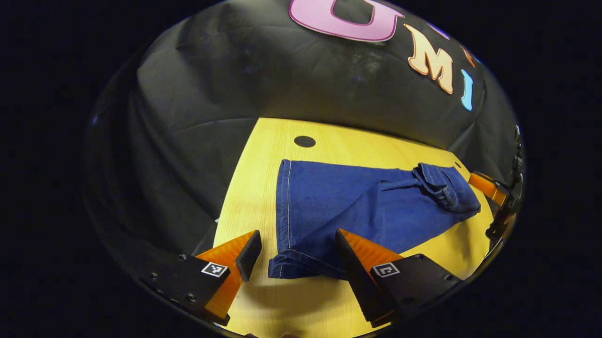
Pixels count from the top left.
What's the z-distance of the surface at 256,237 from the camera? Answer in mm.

137

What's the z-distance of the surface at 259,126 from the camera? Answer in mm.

412

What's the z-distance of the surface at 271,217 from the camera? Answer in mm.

208

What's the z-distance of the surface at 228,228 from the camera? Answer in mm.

179

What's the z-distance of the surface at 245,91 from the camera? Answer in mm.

354

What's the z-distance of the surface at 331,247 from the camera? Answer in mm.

172

